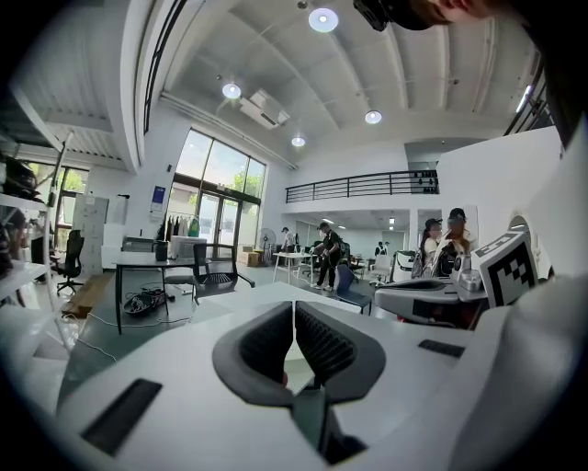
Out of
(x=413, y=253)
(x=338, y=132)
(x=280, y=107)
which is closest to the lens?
(x=413, y=253)

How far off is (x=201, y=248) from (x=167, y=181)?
361.6 centimetres

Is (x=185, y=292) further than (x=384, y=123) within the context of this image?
No

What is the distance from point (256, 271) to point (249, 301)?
393.8 cm

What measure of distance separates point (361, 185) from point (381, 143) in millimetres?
2051

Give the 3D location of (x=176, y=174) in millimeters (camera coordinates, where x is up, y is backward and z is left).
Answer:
(1831, -3465, 3689)

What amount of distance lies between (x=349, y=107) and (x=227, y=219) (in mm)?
6536

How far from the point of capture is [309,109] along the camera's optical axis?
14.502ft

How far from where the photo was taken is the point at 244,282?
11.052 feet

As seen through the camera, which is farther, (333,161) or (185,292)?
(333,161)

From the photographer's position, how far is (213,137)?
13.987 ft

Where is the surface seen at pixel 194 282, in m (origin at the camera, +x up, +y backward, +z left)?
(-0.485, -1.122, 0.944)

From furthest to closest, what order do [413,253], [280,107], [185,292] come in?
[280,107] → [413,253] → [185,292]

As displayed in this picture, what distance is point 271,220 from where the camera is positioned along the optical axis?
6.442 metres

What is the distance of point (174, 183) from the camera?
3.449 m

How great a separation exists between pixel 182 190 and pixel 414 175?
26.202 feet

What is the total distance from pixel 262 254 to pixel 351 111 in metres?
6.916

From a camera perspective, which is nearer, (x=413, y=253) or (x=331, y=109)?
(x=413, y=253)

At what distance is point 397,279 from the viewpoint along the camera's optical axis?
3.279m

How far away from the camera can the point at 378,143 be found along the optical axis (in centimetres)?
458.6

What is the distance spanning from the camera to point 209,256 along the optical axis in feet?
4.796

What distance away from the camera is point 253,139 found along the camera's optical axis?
4.906m

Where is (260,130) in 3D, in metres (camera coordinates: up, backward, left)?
(4.445, -5.200, 1.434)
